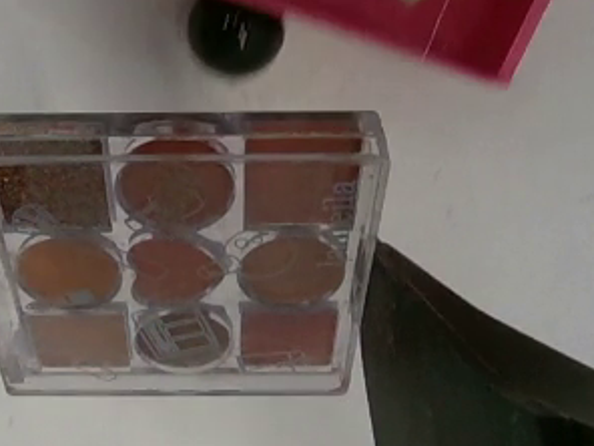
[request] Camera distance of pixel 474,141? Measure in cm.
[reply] 30.2 cm
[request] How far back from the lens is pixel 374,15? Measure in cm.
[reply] 25.5 cm
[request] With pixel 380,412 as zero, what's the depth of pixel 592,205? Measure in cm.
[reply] 18.8 cm
